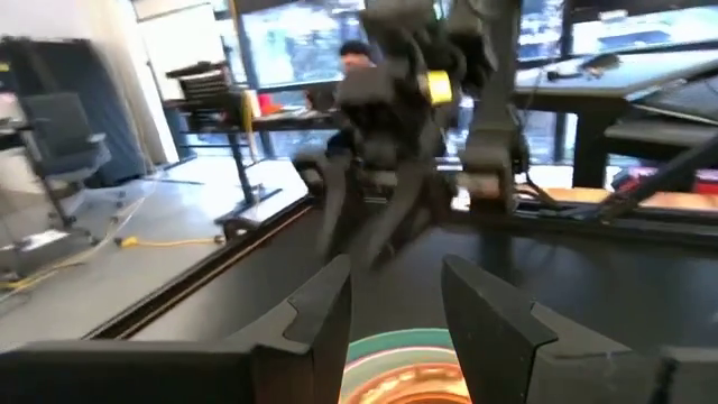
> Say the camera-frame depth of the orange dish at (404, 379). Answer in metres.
0.28m
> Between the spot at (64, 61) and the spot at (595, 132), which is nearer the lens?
the spot at (595, 132)
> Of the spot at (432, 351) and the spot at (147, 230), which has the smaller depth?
the spot at (432, 351)
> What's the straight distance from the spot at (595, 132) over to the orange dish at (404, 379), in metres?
0.75m
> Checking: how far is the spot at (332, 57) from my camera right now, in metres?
3.45m
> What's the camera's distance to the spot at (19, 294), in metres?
2.33m
